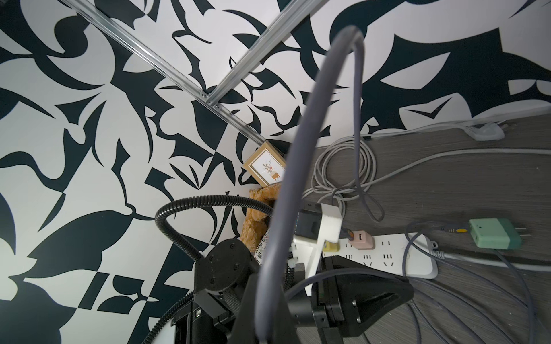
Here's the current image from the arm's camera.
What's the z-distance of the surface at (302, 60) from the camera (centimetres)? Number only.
46.9

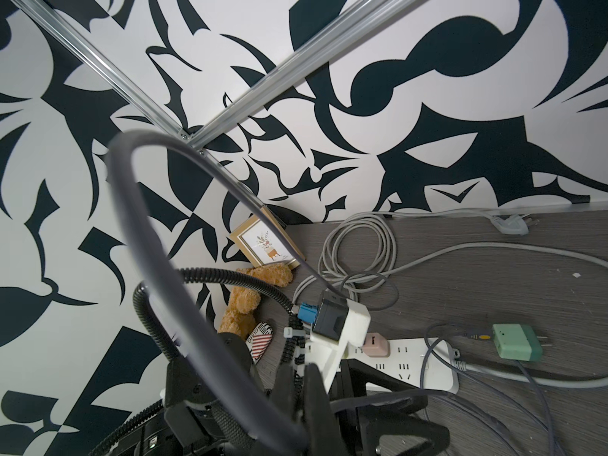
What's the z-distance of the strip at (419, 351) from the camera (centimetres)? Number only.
42.5

